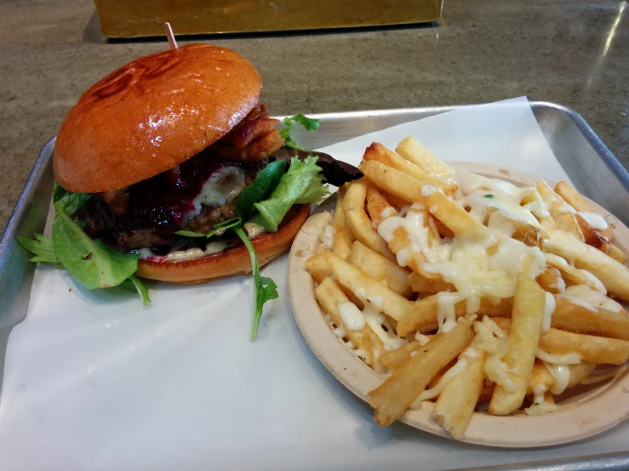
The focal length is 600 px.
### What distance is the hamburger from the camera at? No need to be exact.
13 inches

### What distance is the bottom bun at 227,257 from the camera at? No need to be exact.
13 inches

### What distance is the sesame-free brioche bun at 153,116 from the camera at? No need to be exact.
11 inches

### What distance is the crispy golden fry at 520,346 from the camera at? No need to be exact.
9 inches

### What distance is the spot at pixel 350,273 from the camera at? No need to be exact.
11 inches

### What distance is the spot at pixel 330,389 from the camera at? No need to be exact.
11 inches

